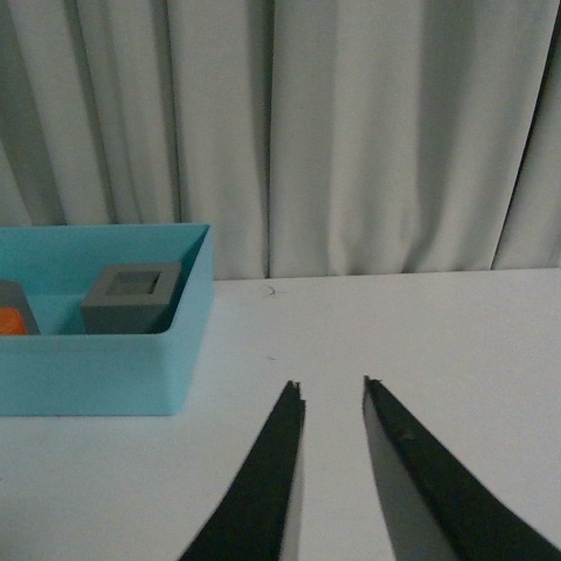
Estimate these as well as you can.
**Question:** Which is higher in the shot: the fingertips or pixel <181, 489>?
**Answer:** the fingertips

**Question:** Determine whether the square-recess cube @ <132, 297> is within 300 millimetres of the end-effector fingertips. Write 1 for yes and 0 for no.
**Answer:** 0

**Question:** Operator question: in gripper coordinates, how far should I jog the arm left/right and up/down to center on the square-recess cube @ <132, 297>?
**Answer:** 156 millimetres to the left, 180 millimetres down

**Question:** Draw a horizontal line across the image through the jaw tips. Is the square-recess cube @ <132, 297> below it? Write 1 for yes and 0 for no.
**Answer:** 0

